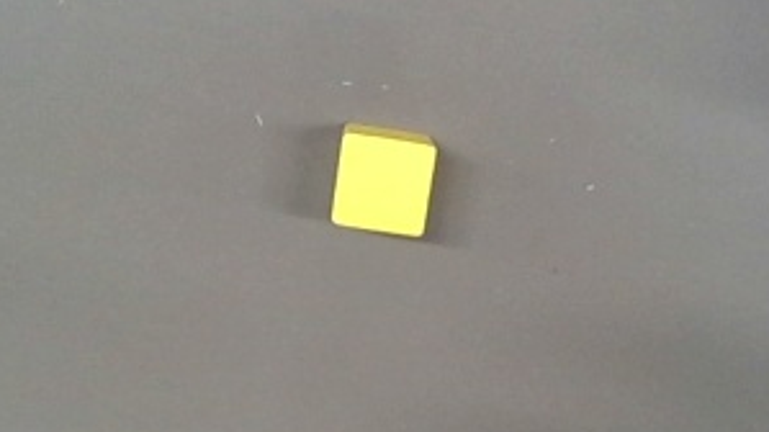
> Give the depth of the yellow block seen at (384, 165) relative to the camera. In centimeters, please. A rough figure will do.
Looks like 52 cm.
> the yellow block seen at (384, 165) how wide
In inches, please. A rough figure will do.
Roughly 2 in.
